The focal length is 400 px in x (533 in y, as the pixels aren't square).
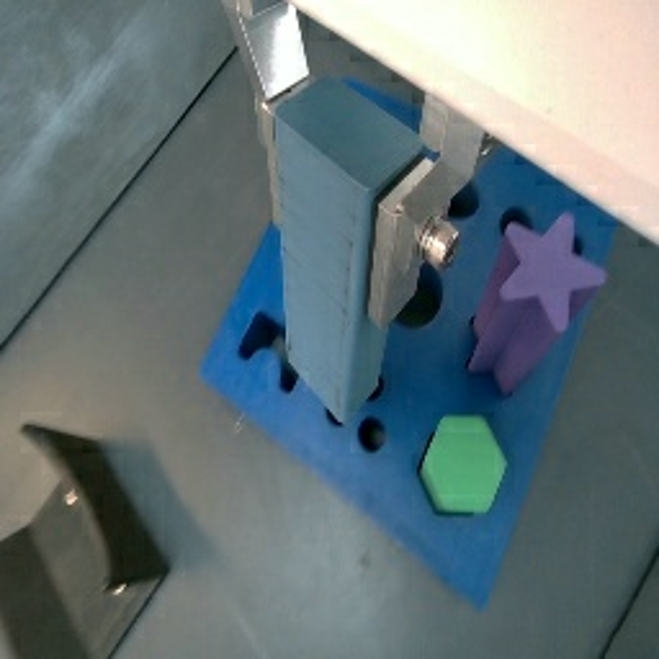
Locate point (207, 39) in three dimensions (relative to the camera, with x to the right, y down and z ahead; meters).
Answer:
(-0.126, -0.239, 0.438)

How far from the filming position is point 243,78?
1.443 ft

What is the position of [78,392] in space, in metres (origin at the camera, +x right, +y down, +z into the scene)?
(-0.235, 0.046, 0.385)

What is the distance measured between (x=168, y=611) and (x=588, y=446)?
0.34 m

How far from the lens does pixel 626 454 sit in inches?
11.11

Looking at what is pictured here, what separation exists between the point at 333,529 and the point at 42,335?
0.33m

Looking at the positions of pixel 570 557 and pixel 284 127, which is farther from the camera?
pixel 570 557

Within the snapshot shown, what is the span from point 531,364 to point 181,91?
40.7 cm

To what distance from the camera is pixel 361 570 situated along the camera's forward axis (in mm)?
299

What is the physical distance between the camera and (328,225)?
0.13 meters

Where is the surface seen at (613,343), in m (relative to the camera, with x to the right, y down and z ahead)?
(0.221, 0.008, 0.301)

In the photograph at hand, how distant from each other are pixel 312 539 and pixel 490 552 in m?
0.13

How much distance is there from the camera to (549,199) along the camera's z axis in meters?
0.29

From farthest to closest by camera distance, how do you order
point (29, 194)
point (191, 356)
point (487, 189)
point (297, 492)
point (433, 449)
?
point (29, 194) > point (191, 356) > point (297, 492) > point (487, 189) > point (433, 449)

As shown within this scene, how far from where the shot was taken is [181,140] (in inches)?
17.19

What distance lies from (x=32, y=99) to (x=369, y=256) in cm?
42.8

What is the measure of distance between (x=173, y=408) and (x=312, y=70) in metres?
0.29

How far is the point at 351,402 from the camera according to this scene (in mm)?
174

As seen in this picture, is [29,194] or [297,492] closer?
[297,492]

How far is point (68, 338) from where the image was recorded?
1.321ft

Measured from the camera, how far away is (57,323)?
0.41 meters

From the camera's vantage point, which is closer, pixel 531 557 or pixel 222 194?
pixel 531 557

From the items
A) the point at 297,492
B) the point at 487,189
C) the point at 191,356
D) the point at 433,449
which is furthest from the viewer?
the point at 191,356
